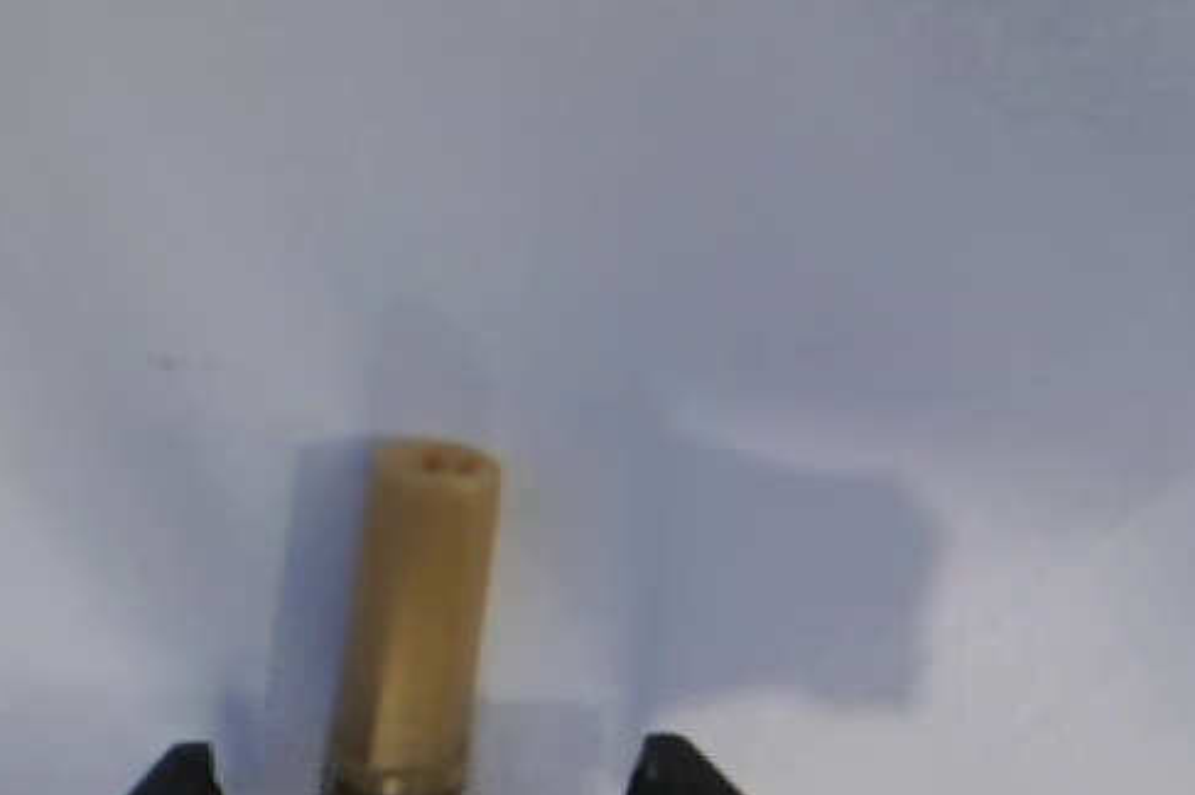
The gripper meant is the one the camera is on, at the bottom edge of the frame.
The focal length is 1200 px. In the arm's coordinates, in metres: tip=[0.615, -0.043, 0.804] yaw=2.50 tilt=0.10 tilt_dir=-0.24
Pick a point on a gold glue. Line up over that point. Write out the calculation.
Gold glue: pixel (403, 791)
Going straight down, the gripper lands at: (416, 773)
Error right in the image ≈ 0.000 m
Error up in the image ≈ 0.002 m
Image right, in the arm's axes = (cos(yaw), sin(yaw)) = (cos(2.50), sin(2.50)) = (-0.801, 0.598)
Image up, in the arm's axes = (-sin(yaw), cos(yaw)) = (-0.598, -0.801)
Move = error right * image right + error up * image up = 0.000 * (-0.801, 0.598) + 0.002 * (-0.598, -0.801) = (-0.001, -0.002) m
Goal = tip + move = (0.615, -0.043) + (-0.001, -0.002) = (0.614, -0.045) m
Distance to move = sqrt((-0.001)^2 + (-0.002)^2) = 0.002 m
Lined up before moving (within 0.02 m)? 0.002 < 0.02, so yes
